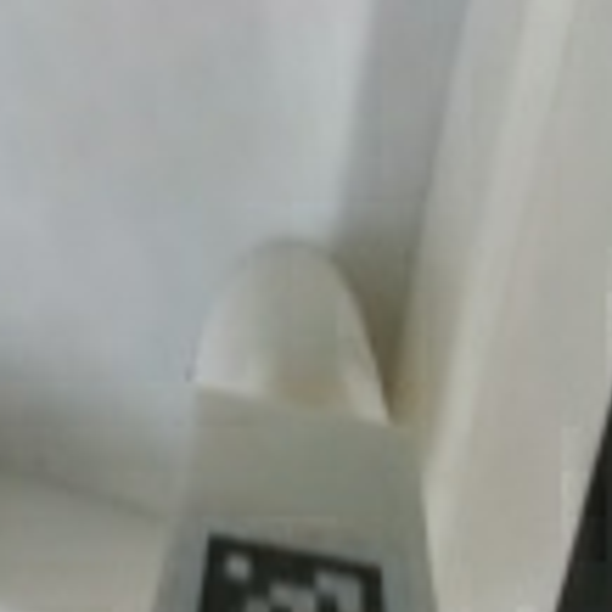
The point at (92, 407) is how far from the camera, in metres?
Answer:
0.153 m.
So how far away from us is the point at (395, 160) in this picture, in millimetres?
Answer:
151 mm.
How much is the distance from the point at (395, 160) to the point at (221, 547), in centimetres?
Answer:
6.6 cm.
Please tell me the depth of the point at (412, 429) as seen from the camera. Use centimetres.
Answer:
14.5 cm.
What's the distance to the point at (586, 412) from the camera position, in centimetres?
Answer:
13.8 cm.
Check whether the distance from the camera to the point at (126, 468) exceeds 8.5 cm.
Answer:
Yes.
